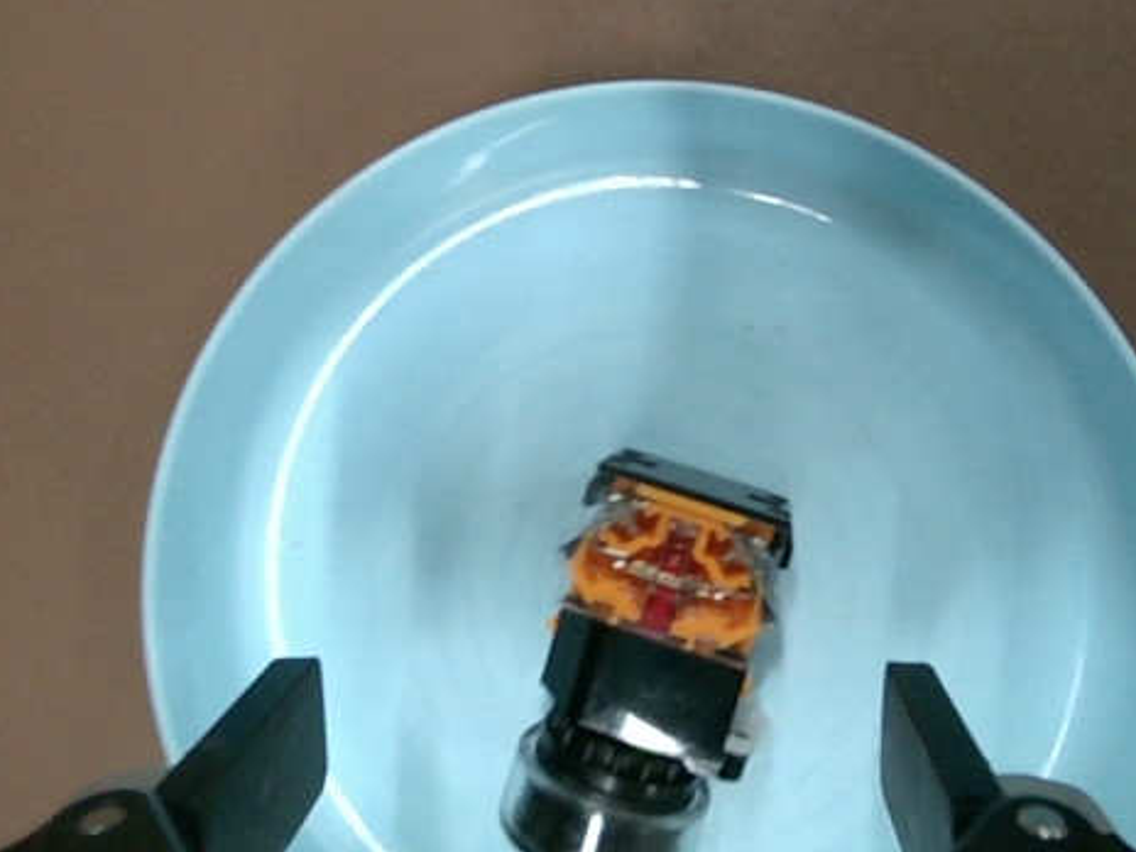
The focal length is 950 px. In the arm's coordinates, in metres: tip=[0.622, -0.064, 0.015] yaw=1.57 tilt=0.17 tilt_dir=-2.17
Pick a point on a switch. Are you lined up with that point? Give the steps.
Switch: pixel (605, 789)
Spot straight below the gripper: (604, 714)
Gap right in the image ≈ 0.003 m
Gap up in the image ≈ -0.008 m
Image right, in the arm's axes = (cos(yaw), sin(yaw)) = (cos(1.57), sin(1.57)) = (0.001, 1.000)
Image up, in the arm's axes = (-sin(yaw), cos(yaw)) = (-1.000, 0.001)
Move = gap right × image right + gap up × image up = 0.003 × (0.001, 1.000) + (-0.008) × (-1.000, 0.001) = (0.008, 0.003) m
New position = tip + move = (0.622, -0.064) + (0.008, 0.003) = (0.630, -0.061) m
Length of the move = √(0.008² + 0.003²) = 0.009 m
Lined up (within 0.02 m)? 0.009 < 0.02, so yes
